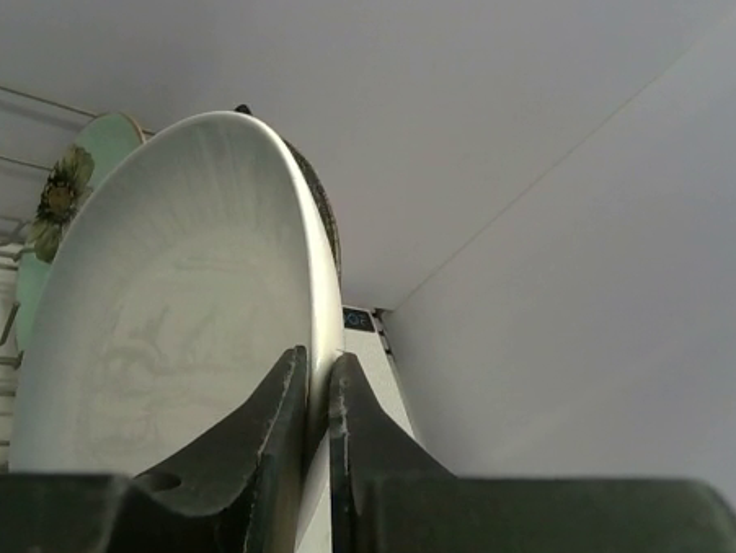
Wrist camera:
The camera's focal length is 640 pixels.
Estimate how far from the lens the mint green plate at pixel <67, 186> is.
50.1 centimeters

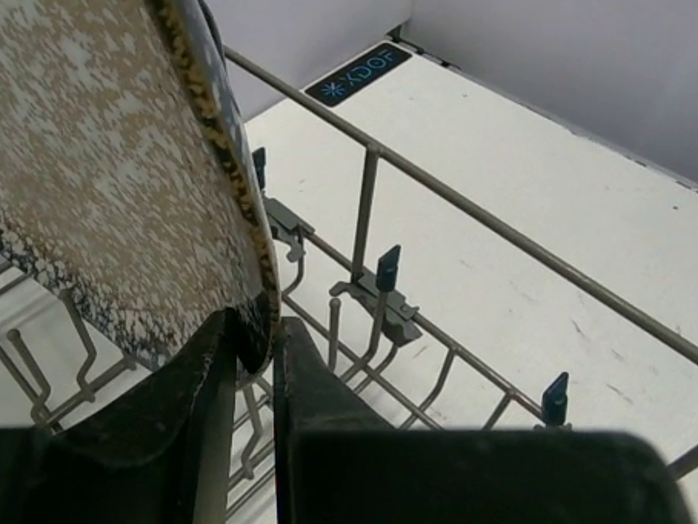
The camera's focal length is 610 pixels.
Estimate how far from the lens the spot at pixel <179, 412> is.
8.4 centimeters

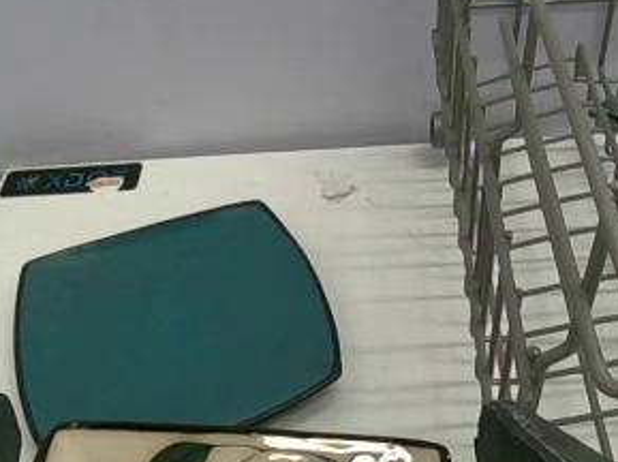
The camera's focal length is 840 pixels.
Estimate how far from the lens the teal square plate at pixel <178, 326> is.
49.6 centimeters

